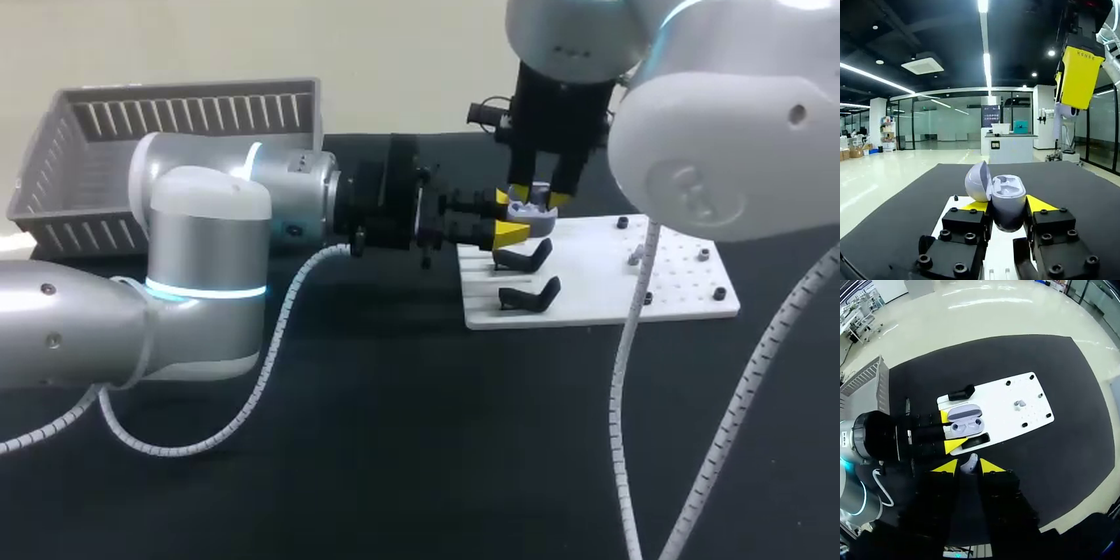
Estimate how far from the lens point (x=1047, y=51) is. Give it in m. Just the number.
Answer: 2.73
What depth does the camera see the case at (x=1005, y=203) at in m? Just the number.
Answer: 0.10
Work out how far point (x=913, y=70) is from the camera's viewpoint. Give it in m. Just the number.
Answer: 3.37
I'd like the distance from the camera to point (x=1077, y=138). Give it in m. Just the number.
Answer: 3.43
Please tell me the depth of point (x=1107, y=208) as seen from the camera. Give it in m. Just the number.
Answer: 0.20
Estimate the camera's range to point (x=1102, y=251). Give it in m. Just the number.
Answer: 0.11
